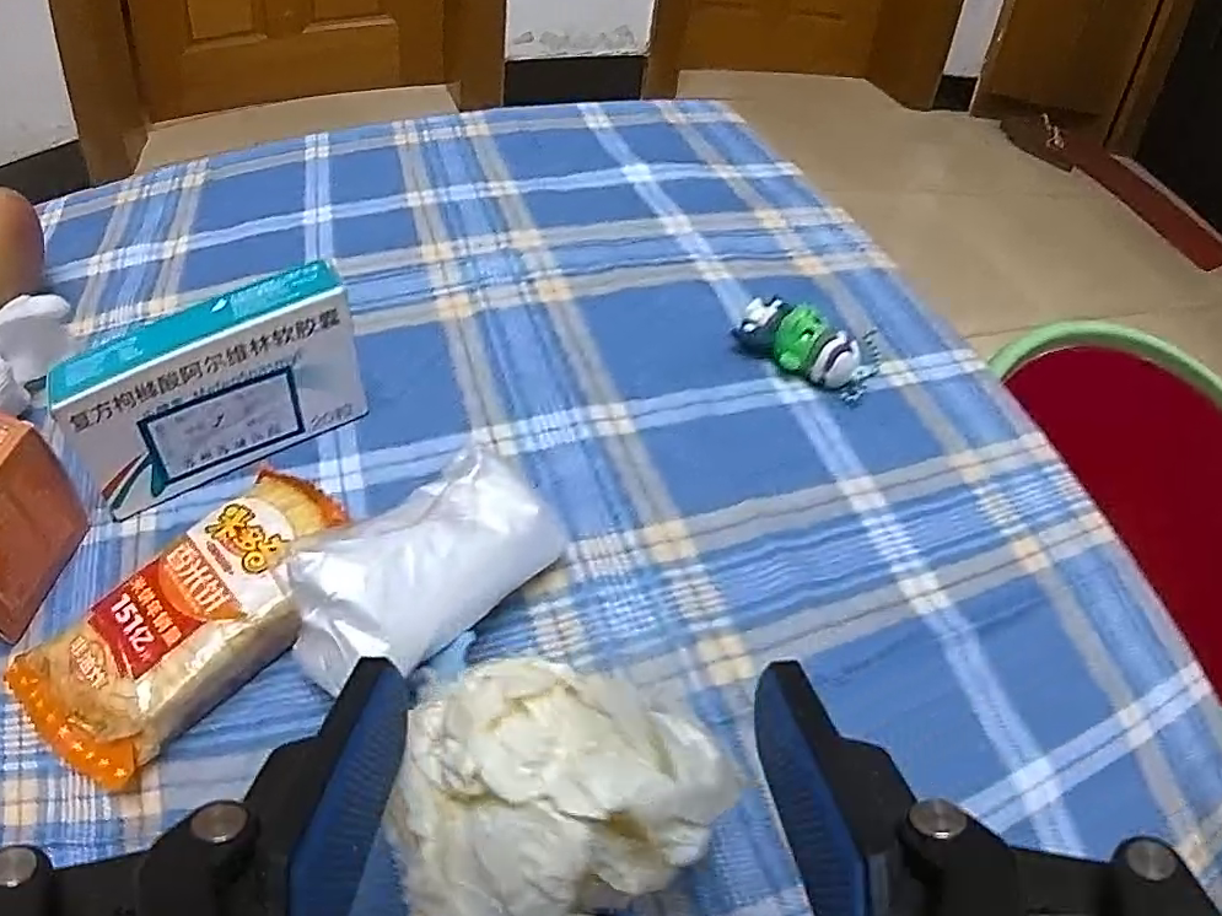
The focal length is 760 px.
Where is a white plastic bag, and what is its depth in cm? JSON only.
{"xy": [426, 577], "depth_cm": 15.8}
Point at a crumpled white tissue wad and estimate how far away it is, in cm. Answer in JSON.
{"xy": [555, 806], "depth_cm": 10.7}
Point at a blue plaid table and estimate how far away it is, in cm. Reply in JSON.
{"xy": [721, 454], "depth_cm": 23.0}
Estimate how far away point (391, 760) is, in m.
0.11
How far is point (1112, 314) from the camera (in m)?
1.35
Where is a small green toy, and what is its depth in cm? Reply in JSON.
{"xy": [801, 338], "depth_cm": 24.8}
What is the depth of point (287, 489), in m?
0.18
